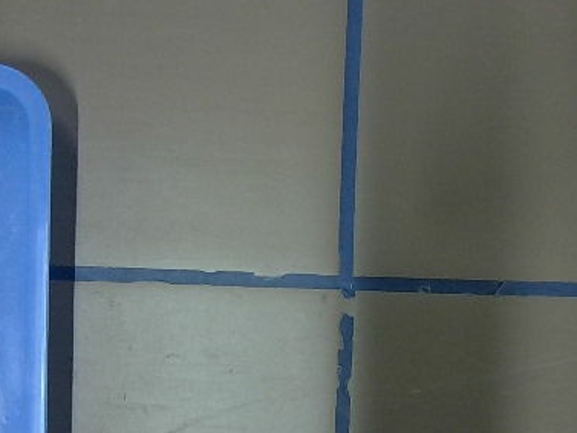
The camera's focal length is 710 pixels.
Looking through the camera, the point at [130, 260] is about 49 cm away.
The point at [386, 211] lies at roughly 47 cm from the camera.
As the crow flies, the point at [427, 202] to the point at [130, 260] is 20 cm.
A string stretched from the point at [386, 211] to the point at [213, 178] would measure 12 cm.
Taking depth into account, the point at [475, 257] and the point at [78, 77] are 29 cm apart.
